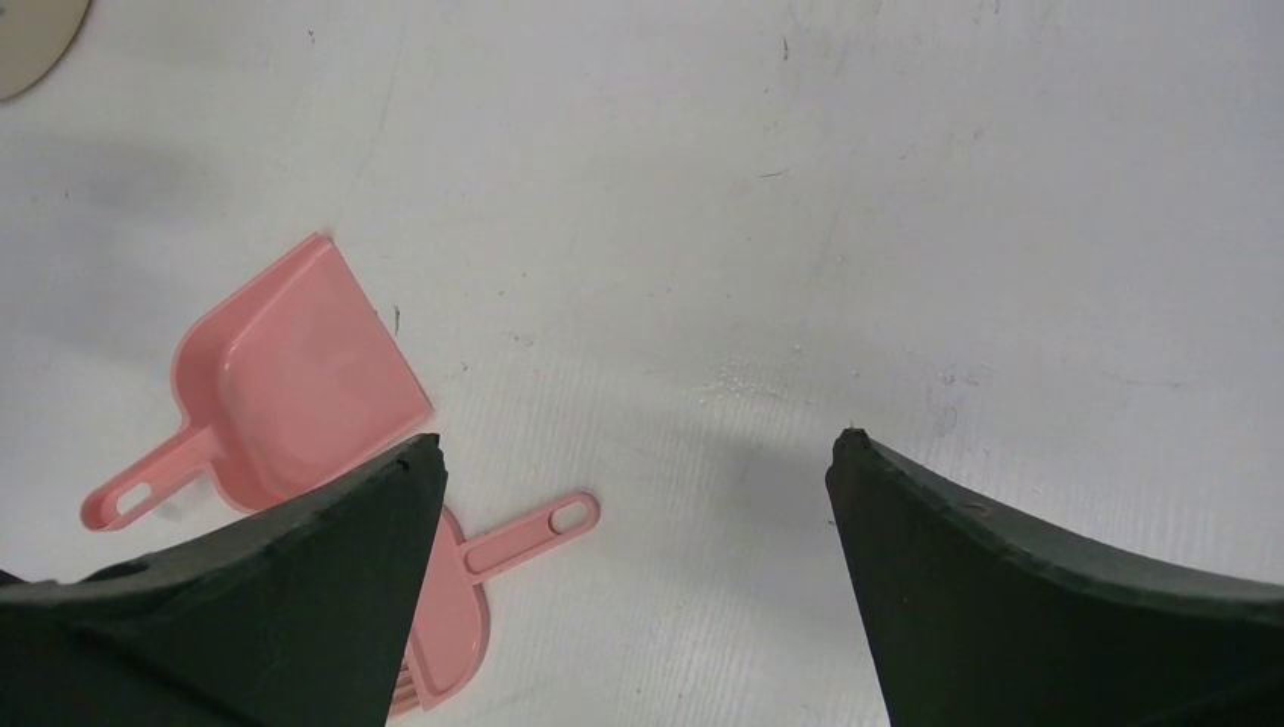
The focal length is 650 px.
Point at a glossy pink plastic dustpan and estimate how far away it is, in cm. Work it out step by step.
Pixel: (300, 397)
Edges: (82, 508), (381, 321)
Apparent size = sqrt((381 - 82)^2 + (508 - 321)^2) = 353 px
Real size ≈ 20.5 cm
Distance = focal length * real size / apparent size = 650 * 20.5 / 353 = 37.7 cm
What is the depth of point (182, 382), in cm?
39.7
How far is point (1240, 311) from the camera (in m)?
0.27
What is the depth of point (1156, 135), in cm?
28.7
